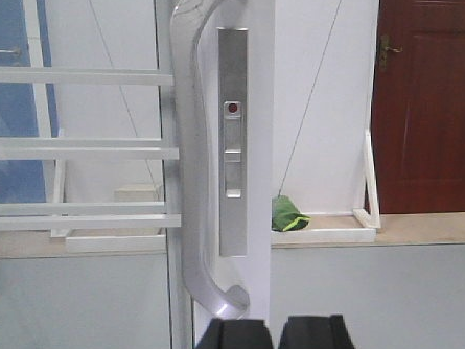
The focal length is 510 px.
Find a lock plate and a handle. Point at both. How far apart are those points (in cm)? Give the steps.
Lock plate: at (232, 141), depth ≈ 48.5 cm
Handle: at (190, 149), depth ≈ 46.9 cm
Offset in the image plane ≈ 3.8 cm
Depth offset = 48.5 - 46.9 = 1.6 cm
Straight-line distance = √(offset in the image plane² + depth offset²) = √(3.8² + 1.6²) = 4.1 cm
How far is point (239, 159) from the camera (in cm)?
49.2
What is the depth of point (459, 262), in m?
2.701
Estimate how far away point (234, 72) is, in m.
0.467
